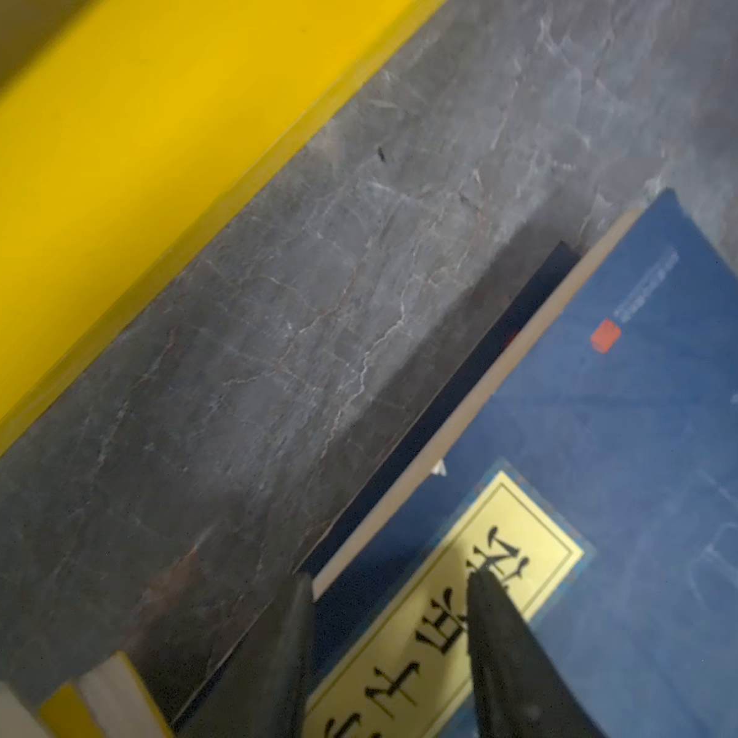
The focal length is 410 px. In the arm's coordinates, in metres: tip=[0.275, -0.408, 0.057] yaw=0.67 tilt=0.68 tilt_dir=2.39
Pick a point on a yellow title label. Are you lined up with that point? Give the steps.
Yellow title label: at (398, 685)
Going straight down, the gripper lands at: (381, 595)
Error right in the picture ≈ 0.004 m
Error up in the picture ≈ -0.018 m
Picture right, in the arm's axes = (cos(yaw), sin(yaw)) = (cos(0.67), sin(0.67)) = (0.784, 0.621)
Picture up, in the arm's axes = (-sin(yaw), cos(yaw)) = (-0.621, 0.784)
Move = error right · picture right + error up · picture up = 0.004 · (0.784, 0.621) + (-0.018) · (-0.621, 0.784) = (0.014, -0.012) m
Target = tip + move = (0.275, -0.408) + (0.014, -0.012) = (0.289, -0.420) m
Length of the move = √(0.014² + (-0.012)²) = 0.018 m
Lined up (within 0.02 m)? 0.018 < 0.02, so yes
